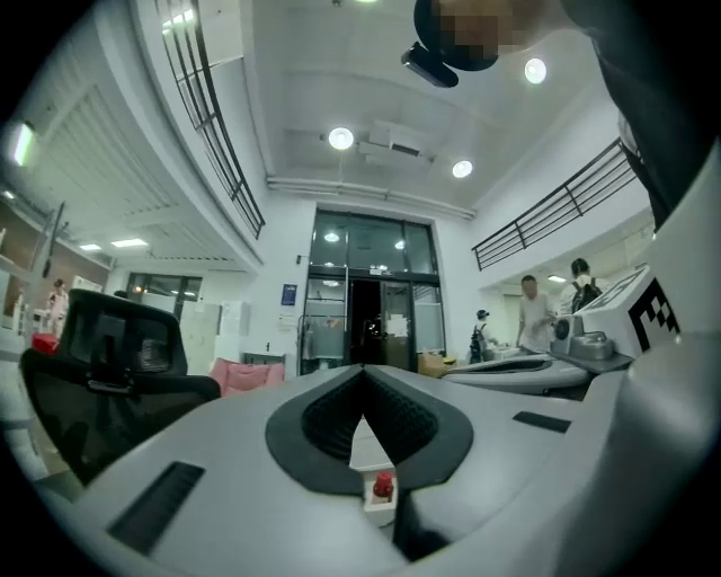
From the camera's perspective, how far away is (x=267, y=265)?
3658 millimetres

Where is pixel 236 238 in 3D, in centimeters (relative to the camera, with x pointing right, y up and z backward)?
(-213.9, 74.3, -243.8)

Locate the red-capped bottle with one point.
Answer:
(384, 486)

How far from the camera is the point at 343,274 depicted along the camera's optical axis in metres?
4.30

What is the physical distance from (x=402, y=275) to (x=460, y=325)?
84.90 inches

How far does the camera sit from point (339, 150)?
419.5 cm

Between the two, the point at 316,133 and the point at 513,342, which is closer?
the point at 316,133

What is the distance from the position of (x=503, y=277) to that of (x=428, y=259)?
2.27 meters

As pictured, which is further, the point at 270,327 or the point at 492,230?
the point at 492,230

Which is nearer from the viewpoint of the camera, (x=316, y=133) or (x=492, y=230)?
(x=316, y=133)

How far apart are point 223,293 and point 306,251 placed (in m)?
2.20

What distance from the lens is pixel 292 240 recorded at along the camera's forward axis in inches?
156.99

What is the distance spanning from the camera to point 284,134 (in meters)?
3.49

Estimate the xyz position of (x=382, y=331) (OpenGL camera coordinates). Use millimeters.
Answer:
(491, -1234, -4102)

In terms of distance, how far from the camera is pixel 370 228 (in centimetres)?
509.7

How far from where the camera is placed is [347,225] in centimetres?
493.9

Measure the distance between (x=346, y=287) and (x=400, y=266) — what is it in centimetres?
176.7

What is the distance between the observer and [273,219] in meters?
4.03
